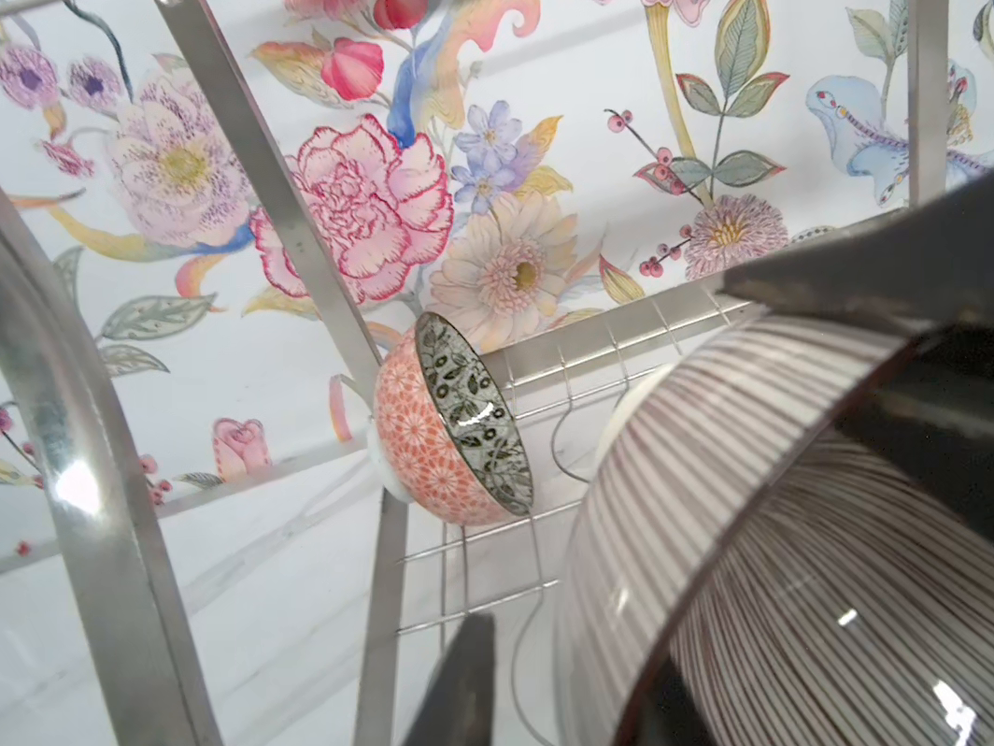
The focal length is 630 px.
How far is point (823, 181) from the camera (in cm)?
52.2
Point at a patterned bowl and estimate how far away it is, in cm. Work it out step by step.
Position in the image: (431, 440)
Opposite edges: (395, 347), (499, 521)
Apparent span = √((499 - 395)² + (521 - 347)²) = 203 px
Physical span ≈ 9.5 cm
Depth = focal length × physical span / apparent span = 630 × 9.5 / 203 = 29.5 cm
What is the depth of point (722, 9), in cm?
45.8
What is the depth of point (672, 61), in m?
0.47
